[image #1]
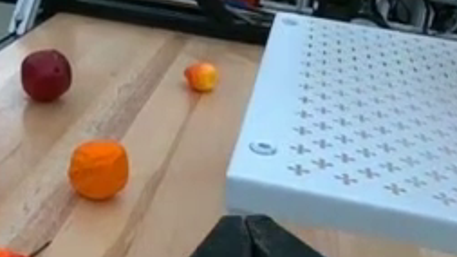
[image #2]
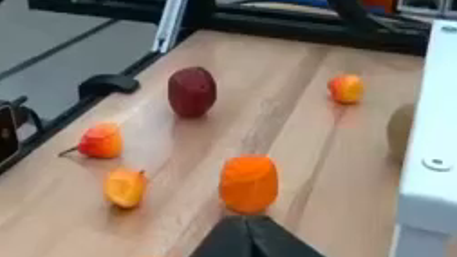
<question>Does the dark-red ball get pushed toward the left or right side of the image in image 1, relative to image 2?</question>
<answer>left</answer>
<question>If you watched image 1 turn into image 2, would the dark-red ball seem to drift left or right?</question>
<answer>right</answer>
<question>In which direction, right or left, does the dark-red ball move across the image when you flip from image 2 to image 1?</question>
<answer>left</answer>
